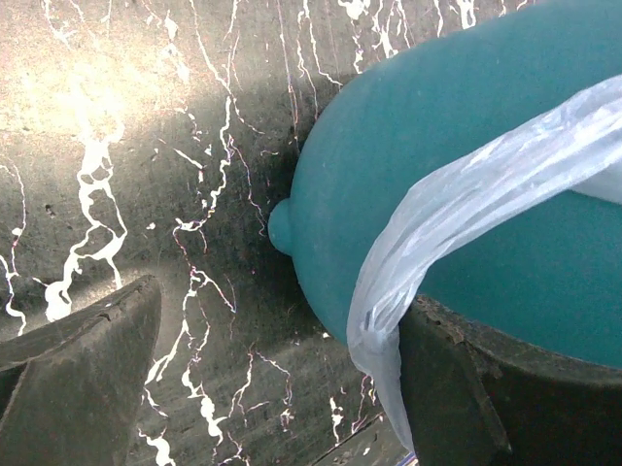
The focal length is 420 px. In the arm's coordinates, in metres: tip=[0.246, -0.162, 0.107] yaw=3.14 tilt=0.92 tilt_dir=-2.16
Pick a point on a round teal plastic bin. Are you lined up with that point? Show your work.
Round teal plastic bin: at (574, 277)
Going straight down, the gripper lands at: (270, 286)
Gap right in the image ≈ 0.043 m
Gap up in the image ≈ 0.014 m
Image right, in the arm's axes = (cos(yaw), sin(yaw)) = (cos(3.14), sin(3.14)) = (-1.000, 0.002)
Image up, in the arm's axes = (-sin(yaw), cos(yaw)) = (-0.002, -1.000)
Move = gap right × image right + gap up × image up = 0.043 × (-1.000, 0.002) + 0.014 × (-0.002, -1.000) = (-0.043, -0.014) m
New position = tip + move = (0.246, -0.162) + (-0.043, -0.014) = (0.203, -0.176) m
Distance to move = √((-0.043)² + (-0.014)²) = 0.045 m
Lined up (within 0.02 m)? 0.045 ≥ 0.02, so no
